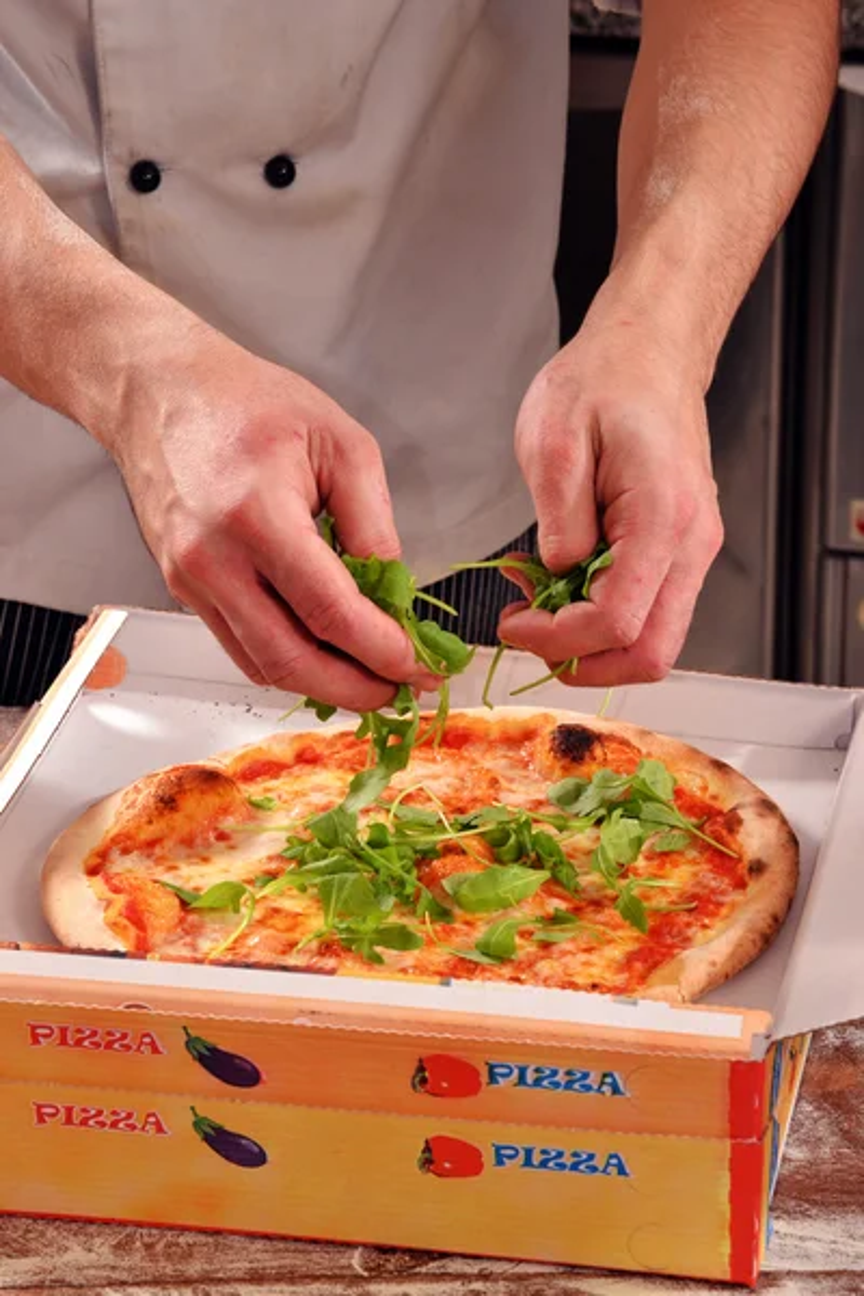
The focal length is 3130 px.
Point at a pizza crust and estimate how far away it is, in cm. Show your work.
Pixel: (664, 986)
Opposite edges: (61, 837), (793, 856)
Span in the image = sqrt((793 - 61)**2 + (856 - 837)**2) = 732 px
Physical span ~ 28.9 cm
Depth = focal length * physical span / span in the image = 3130 * 28.9 / 732 = 123.6 cm
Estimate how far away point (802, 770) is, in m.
1.333
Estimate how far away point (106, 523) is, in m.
1.550
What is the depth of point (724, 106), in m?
1.395
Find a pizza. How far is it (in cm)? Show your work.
Pixel: (443, 862)
Opposite edges: (48, 862), (793, 856)
Span in the image = sqrt((793 - 48)**2 + (862 - 856)**2) = 745 px
Physical span ~ 29.6 cm
Depth = focal length * physical span / span in the image = 3130 * 29.6 / 745 = 124.4 cm
